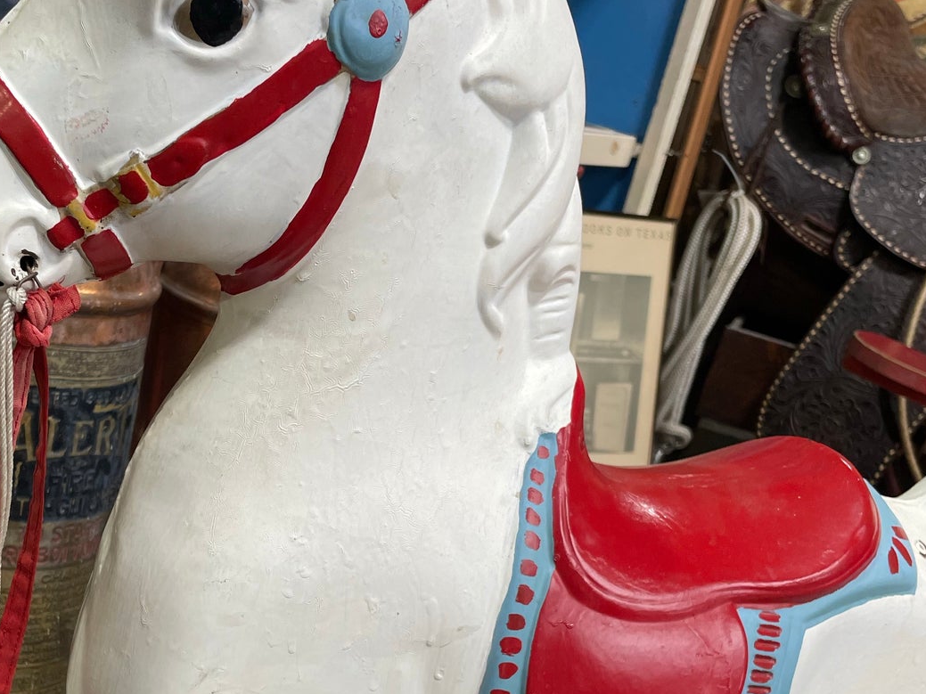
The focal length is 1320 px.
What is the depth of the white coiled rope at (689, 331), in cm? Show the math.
Endpoints: (746, 194), (653, 460)
Physical span ≈ 37.6 cm
Span in the image = √((746 − 653)² + (460 − 194)²) = 282 px
Distance from the camera = focal length × physical span ÷ span in the image = 1320 × 37.6 ÷ 282 = 176.0 cm
